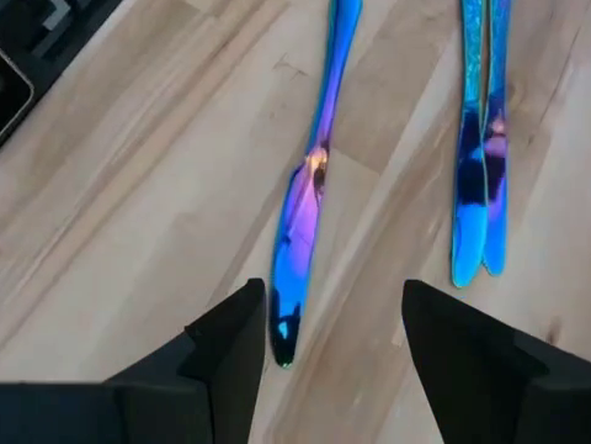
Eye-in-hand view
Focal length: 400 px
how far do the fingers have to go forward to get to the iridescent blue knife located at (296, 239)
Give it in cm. 10.1 centimetres.
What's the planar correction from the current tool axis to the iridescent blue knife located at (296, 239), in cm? 1.1 centimetres left and 2.7 centimetres down.
